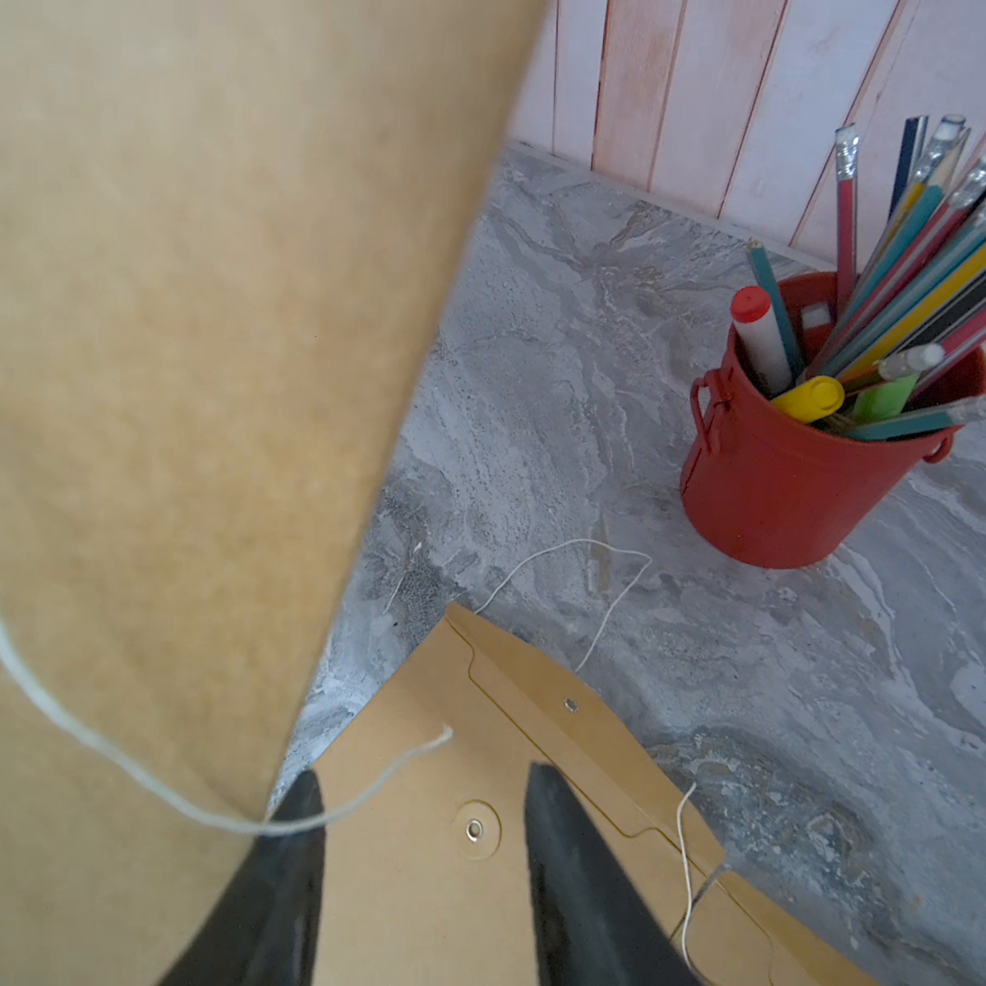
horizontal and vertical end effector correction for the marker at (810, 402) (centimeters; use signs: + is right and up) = +15, +2
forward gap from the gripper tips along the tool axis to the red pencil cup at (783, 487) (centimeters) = 17
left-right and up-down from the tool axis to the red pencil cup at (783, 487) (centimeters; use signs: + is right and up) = +17, -3
